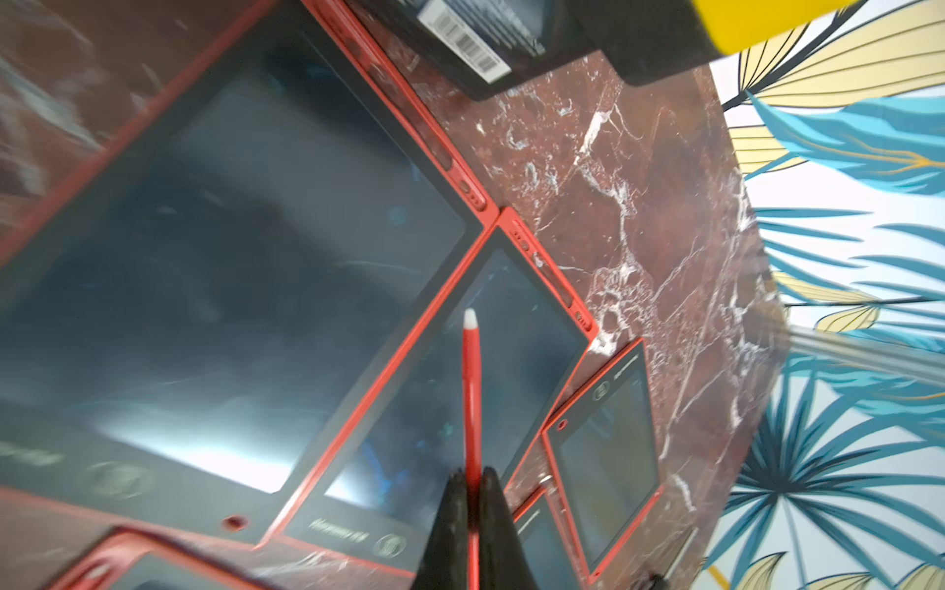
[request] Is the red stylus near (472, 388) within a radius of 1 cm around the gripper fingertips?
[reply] no
